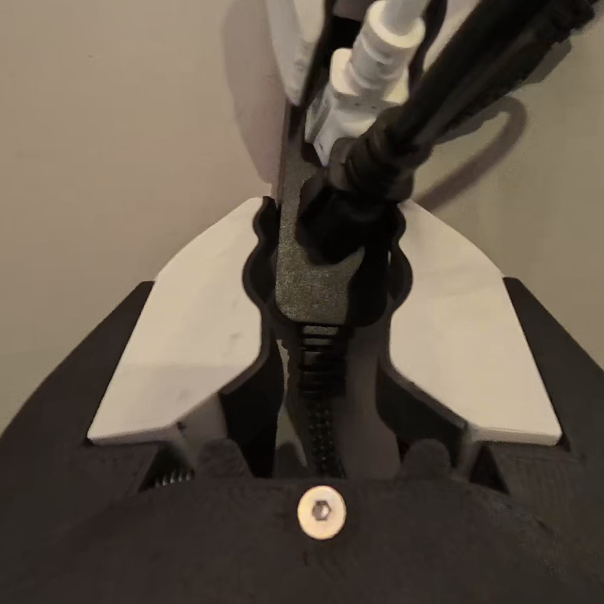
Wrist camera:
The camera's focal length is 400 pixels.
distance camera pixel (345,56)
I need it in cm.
9.4 centimetres.
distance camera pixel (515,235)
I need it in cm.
16.6 centimetres.
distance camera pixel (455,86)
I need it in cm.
5.7 centimetres.
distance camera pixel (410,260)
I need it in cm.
9.6 centimetres.
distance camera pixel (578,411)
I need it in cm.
6.6 centimetres.
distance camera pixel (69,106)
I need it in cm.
15.4 centimetres.
